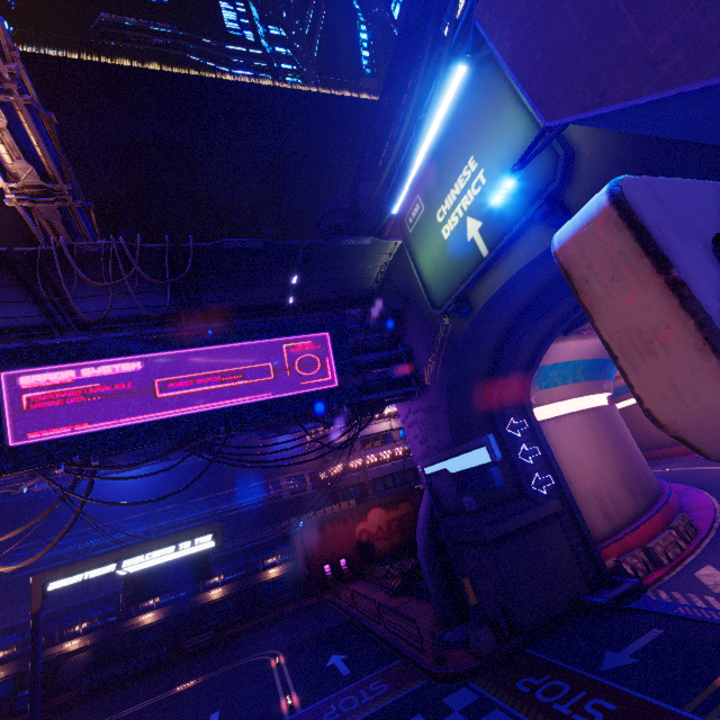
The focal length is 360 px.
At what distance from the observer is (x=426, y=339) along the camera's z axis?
59.0 feet

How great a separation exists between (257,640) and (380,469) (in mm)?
18935

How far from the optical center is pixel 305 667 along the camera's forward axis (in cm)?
1781

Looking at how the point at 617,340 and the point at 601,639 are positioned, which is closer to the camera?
the point at 617,340

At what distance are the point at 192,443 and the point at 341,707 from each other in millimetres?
11438

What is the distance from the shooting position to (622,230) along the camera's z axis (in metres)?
1.06

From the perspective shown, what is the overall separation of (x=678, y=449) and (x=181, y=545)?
56.7 meters

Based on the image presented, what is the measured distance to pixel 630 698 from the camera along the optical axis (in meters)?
9.53

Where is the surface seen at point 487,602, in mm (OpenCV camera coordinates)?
(5608, 10649, 15812)

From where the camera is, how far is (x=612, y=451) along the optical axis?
21.7 metres

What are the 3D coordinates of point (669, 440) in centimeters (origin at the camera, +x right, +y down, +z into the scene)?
(4001, 1038, 4647)

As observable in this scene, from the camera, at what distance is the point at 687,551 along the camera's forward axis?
16969 millimetres

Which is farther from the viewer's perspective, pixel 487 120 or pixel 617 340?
pixel 487 120

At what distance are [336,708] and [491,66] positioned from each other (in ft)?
74.7

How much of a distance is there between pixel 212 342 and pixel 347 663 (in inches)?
632

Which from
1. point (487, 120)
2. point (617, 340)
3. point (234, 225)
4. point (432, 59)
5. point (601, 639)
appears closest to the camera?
point (617, 340)

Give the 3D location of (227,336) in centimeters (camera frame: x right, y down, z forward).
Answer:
(-567, -99, 1545)

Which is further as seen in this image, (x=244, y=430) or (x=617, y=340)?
(x=244, y=430)

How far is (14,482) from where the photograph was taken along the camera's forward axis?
13828 mm

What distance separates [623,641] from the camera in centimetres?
1198

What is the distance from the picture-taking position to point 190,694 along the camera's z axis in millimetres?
18953

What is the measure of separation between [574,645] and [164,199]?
77211 millimetres

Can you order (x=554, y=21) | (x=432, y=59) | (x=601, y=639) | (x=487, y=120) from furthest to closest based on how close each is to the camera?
(x=432, y=59)
(x=601, y=639)
(x=487, y=120)
(x=554, y=21)
